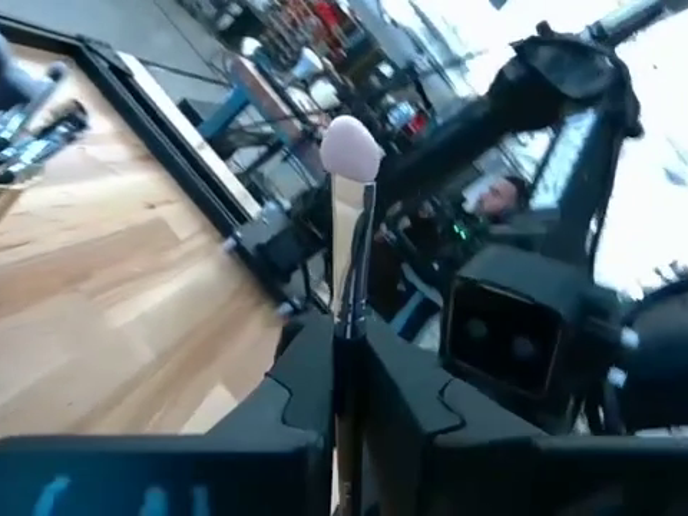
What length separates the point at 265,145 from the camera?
2.445 m

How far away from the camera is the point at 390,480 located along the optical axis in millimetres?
76

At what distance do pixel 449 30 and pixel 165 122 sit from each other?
4006 millimetres

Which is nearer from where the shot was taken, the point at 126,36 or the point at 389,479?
the point at 389,479

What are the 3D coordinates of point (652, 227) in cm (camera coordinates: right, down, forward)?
(228.8, -22.8, 361.3)

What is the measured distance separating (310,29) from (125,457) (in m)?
5.056

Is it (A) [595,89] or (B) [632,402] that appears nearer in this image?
(B) [632,402]

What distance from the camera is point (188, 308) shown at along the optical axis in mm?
422

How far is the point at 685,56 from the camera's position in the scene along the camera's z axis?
3175mm

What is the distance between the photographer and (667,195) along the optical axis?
3.550 m

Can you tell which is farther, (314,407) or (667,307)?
(667,307)

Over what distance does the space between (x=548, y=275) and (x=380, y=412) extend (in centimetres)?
13.5

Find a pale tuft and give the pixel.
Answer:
(351, 148)

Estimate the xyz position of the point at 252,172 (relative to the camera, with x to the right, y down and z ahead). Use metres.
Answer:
(-0.502, -0.466, 2.515)

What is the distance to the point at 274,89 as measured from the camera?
1598mm

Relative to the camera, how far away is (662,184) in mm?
3549

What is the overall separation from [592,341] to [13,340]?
30.3 centimetres

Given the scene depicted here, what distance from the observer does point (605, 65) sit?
38.6 centimetres
